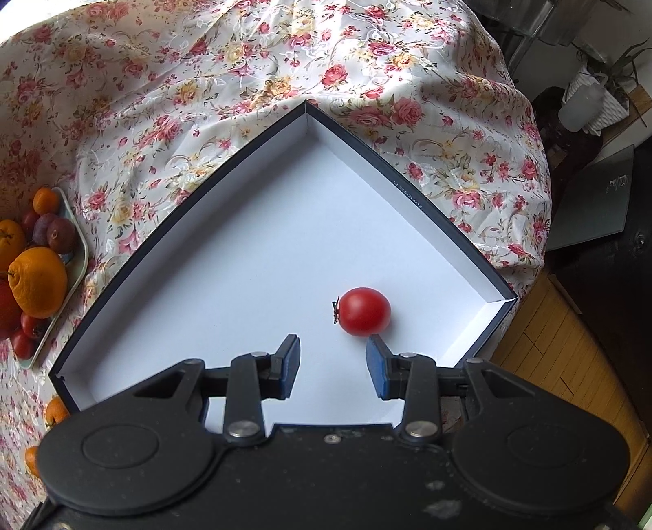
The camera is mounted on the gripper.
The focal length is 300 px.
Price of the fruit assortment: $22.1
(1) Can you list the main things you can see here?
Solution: There is a patterned cloth, a shallow white box with black edges, a tomato, a dish of mixed fruit and a black gripper.
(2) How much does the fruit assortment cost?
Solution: $22.1
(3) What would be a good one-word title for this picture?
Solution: Tabletop
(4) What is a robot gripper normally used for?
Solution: It is used to grasp, hold and move objects.
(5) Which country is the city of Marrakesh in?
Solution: Morocco
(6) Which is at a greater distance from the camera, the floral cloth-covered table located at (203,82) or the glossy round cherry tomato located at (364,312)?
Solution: the floral cloth-covered table
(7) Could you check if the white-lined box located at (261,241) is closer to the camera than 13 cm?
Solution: no
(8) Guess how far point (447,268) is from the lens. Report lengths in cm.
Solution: 22.9 cm
